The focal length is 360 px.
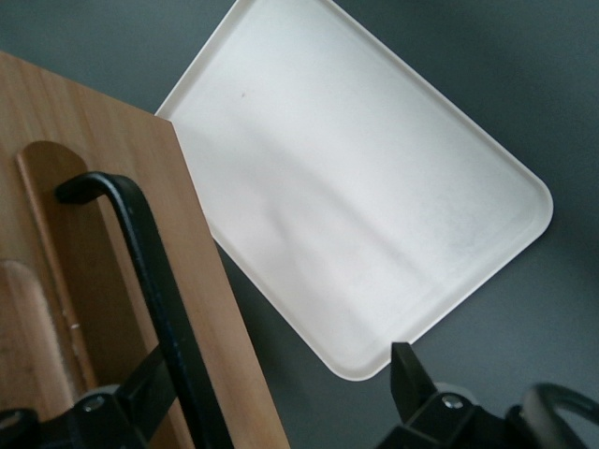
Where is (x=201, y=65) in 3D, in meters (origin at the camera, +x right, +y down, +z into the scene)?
(-0.116, -0.181, 0.406)

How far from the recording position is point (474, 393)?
342mm

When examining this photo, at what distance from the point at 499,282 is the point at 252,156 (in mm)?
277

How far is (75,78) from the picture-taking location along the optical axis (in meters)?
0.46

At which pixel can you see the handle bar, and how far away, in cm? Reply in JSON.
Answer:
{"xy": [154, 282], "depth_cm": 12.2}

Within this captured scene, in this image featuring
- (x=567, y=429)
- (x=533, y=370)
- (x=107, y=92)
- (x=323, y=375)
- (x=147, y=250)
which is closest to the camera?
(x=567, y=429)

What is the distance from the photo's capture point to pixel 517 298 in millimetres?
325

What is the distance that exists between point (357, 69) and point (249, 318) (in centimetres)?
29.0

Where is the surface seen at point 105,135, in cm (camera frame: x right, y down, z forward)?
(-10.7, -4.8, 19.2)

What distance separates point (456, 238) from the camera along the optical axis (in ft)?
1.11

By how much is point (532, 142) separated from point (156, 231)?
323 mm

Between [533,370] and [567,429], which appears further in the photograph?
[533,370]

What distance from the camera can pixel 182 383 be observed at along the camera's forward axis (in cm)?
11.6

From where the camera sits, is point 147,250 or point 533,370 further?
point 533,370

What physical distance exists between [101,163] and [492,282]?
326mm

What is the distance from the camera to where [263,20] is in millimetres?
382

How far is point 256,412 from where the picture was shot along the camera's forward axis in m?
0.21

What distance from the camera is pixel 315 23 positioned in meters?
0.37
